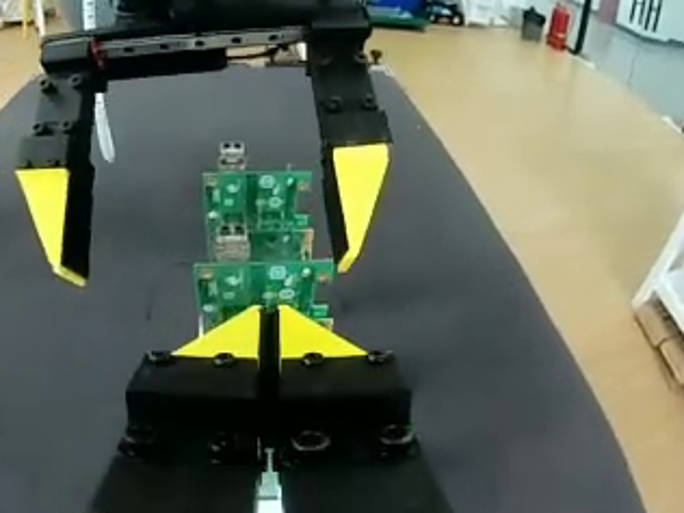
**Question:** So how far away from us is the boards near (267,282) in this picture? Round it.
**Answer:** Roughly 0.21 m

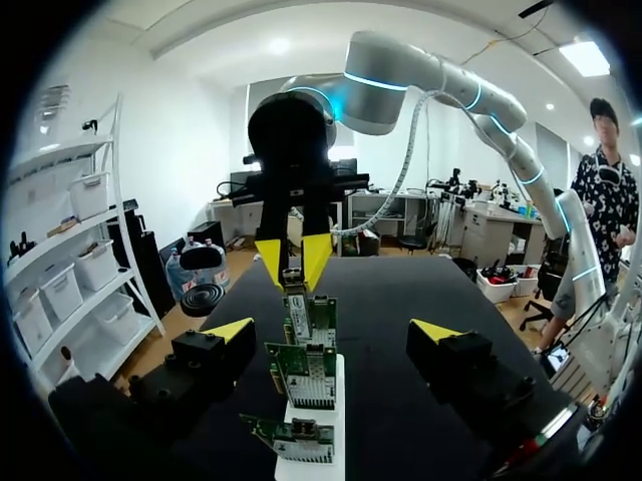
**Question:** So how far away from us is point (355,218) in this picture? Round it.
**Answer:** Roughly 2.76 m

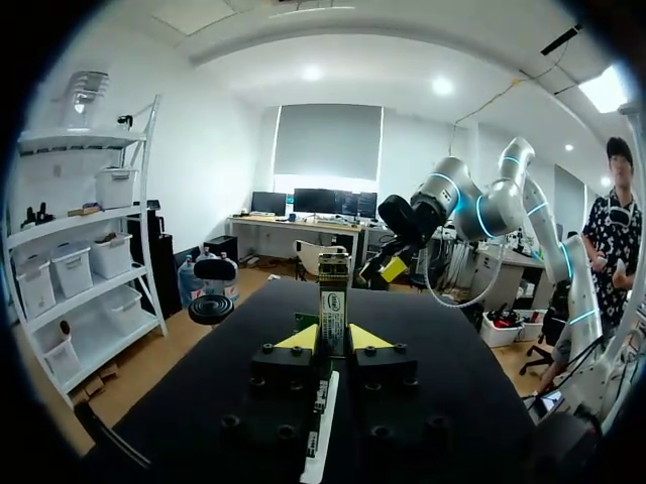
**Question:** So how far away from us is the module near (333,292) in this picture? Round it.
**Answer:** Roughly 0.12 m

